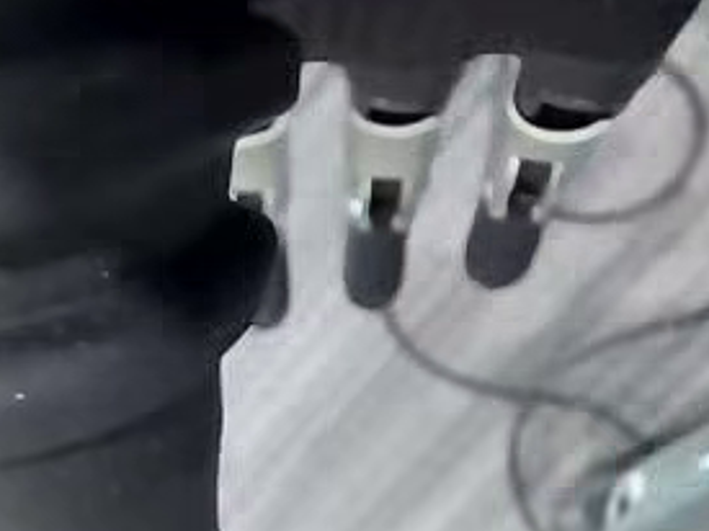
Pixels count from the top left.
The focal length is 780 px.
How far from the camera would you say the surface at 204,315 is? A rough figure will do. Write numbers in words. sixty-two millimetres
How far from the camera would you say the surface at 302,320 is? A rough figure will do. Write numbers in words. five hundred fifty-three millimetres
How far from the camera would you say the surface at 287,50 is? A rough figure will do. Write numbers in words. seventy-three millimetres
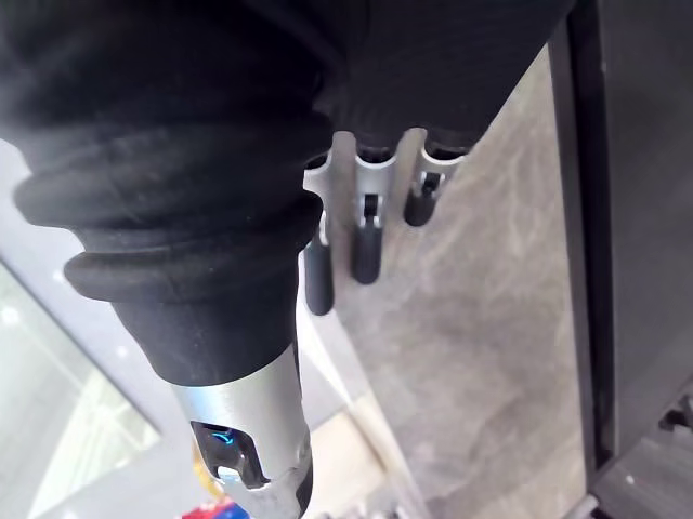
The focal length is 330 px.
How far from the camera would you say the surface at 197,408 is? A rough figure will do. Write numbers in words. seventy-one millimetres
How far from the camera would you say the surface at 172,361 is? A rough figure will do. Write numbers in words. sixty-five millimetres
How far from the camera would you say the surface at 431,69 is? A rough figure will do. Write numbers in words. seventy millimetres
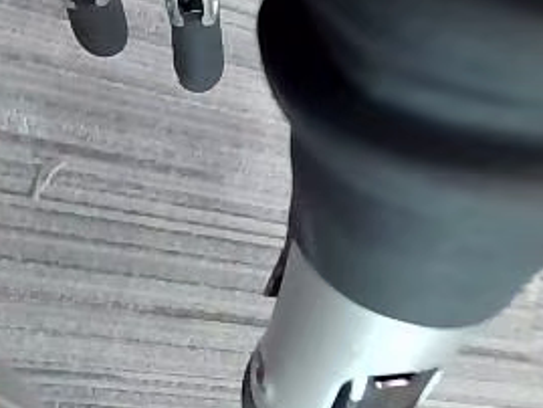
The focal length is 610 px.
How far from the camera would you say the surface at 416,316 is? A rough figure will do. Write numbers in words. one hundred millimetres
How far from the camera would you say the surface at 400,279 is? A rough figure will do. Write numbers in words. eighty-nine millimetres
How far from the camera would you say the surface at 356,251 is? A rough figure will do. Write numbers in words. eighty-seven millimetres
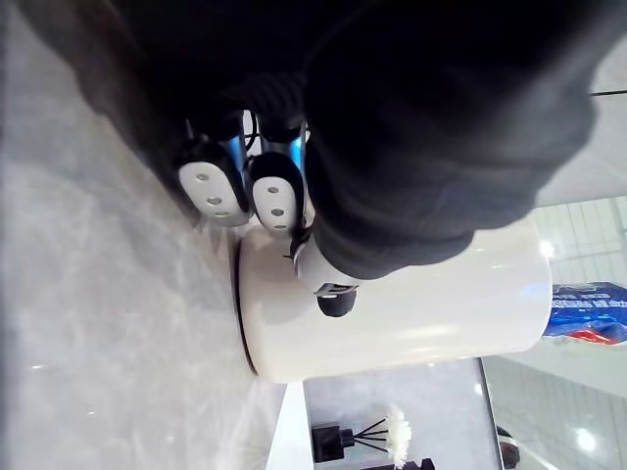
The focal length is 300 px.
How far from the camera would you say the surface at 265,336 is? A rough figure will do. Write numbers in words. one hundred forty-two millimetres
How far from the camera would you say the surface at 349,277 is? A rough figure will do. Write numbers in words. ninety-eight millimetres
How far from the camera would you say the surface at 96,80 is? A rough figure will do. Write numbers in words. sixty-four millimetres
